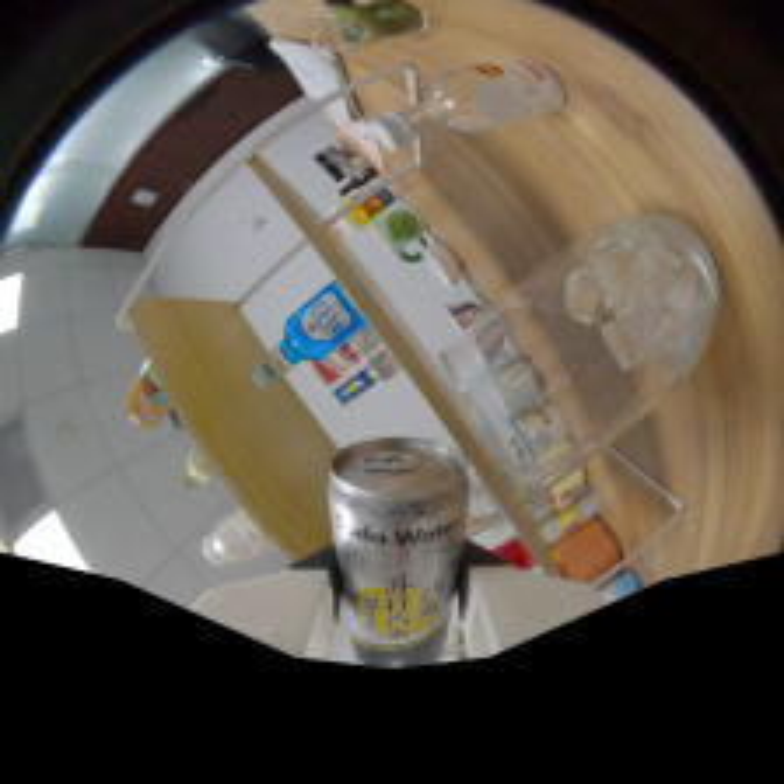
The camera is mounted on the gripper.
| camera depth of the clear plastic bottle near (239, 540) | 242 mm. |
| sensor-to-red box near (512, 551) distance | 234 mm. |
